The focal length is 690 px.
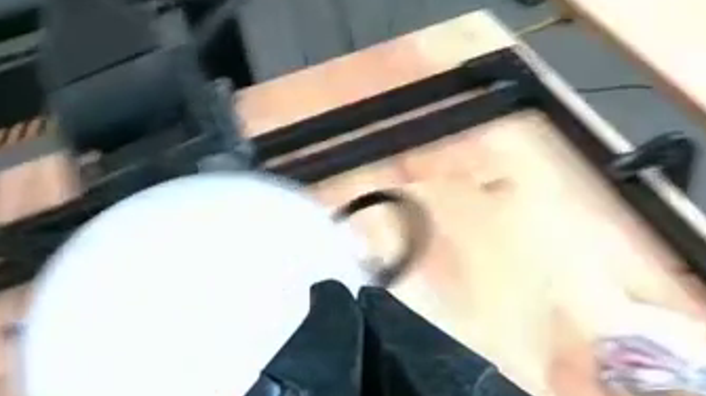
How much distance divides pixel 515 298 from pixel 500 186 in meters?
0.123

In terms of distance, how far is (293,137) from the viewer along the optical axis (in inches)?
27.29

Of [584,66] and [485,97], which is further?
[584,66]

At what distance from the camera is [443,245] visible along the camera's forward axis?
58.7cm

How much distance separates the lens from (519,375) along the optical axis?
49.4 cm

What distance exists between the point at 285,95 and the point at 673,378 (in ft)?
1.563

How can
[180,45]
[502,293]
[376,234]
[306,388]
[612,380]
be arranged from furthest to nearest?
1. [376,234]
2. [502,293]
3. [612,380]
4. [180,45]
5. [306,388]

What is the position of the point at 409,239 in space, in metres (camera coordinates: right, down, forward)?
(0.048, 0.036, 0.597)

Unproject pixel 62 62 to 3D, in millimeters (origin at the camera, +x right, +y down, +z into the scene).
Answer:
(-146, -68, 332)

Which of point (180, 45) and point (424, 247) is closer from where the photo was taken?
point (180, 45)

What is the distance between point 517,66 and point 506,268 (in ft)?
0.812

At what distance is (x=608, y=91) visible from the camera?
6.168ft

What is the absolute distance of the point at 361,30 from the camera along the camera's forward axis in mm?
2274

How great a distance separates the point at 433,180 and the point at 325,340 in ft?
1.861

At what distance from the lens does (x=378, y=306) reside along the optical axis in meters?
0.096

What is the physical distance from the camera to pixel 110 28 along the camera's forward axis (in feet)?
1.113

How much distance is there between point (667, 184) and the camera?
0.581 meters
